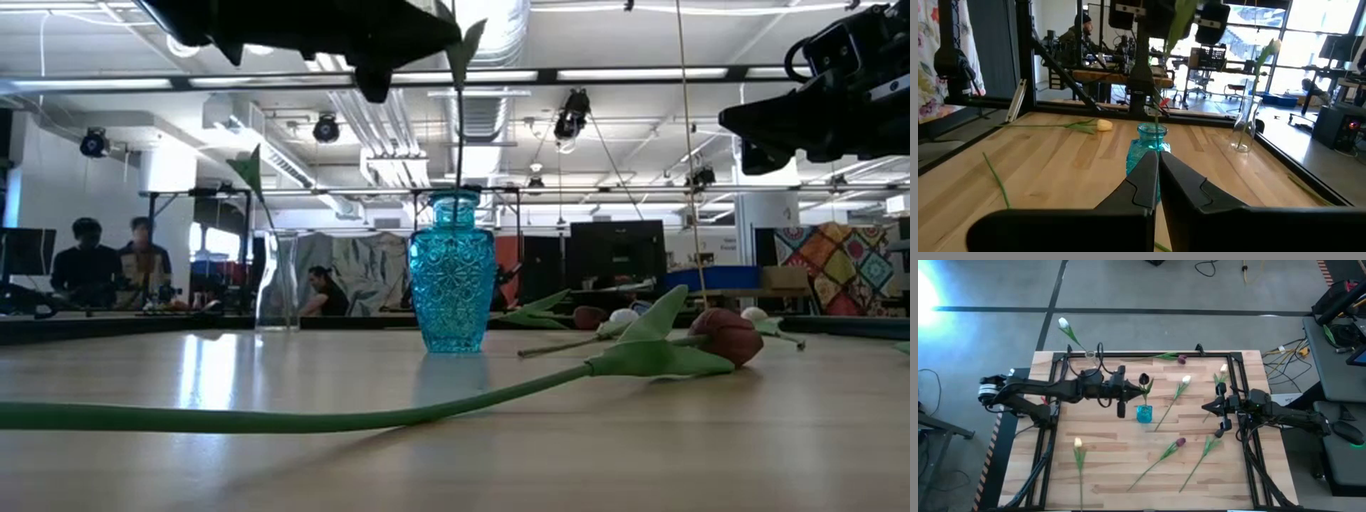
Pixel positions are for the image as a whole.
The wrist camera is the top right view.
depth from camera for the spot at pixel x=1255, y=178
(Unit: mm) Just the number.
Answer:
470
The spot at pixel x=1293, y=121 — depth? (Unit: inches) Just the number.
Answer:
145.4
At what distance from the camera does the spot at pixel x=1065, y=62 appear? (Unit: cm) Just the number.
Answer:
184.1
